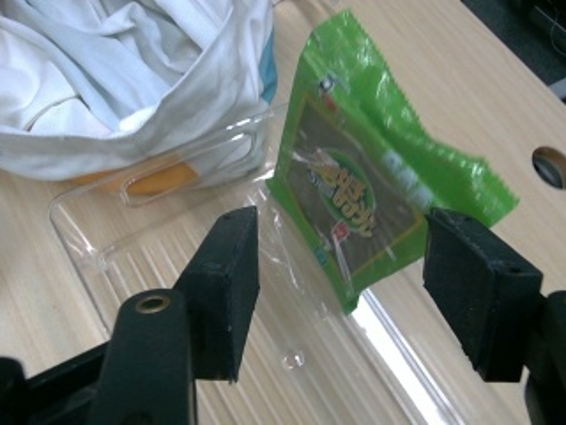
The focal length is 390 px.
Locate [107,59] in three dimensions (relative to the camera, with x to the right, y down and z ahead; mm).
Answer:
(-133, -116, 300)

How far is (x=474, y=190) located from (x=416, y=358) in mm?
167

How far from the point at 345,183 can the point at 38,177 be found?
170mm

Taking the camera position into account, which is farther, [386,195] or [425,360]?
[425,360]

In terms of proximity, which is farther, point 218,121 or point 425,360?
point 425,360

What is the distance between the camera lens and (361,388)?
0.25 m

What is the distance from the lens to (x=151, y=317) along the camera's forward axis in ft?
0.21

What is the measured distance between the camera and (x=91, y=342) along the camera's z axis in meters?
0.24

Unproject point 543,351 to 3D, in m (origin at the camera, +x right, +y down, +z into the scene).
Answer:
(0.047, 0.025, 0.066)

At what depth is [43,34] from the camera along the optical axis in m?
0.30

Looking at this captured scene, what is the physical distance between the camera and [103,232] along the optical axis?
269 mm

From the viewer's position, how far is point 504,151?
0.35m

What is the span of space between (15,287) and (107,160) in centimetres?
11.2

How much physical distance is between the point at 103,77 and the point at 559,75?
5.664ft

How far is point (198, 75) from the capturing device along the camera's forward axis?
0.669ft

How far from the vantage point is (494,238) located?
0.08 meters

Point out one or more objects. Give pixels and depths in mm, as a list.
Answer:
- green foil snack packet [359, 200]: 191 mm

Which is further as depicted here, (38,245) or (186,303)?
(38,245)
